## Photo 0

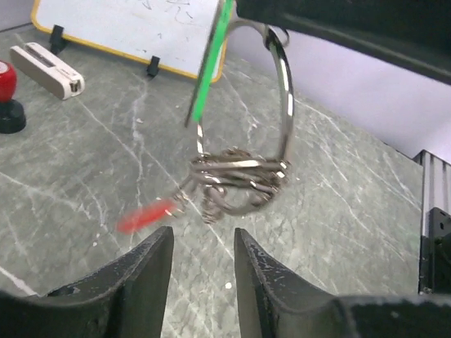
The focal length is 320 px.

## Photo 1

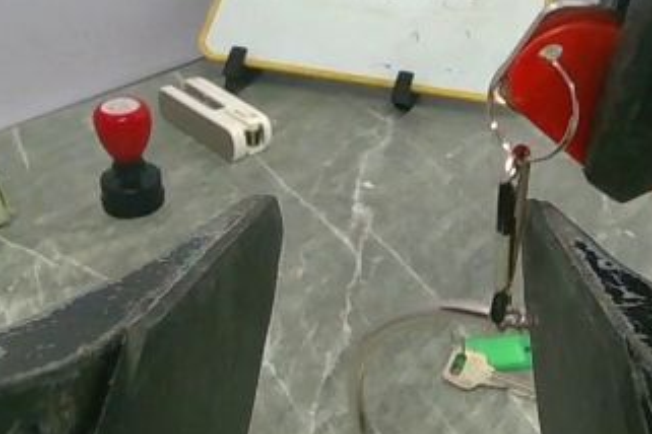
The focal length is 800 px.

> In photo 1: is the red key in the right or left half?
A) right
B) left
A
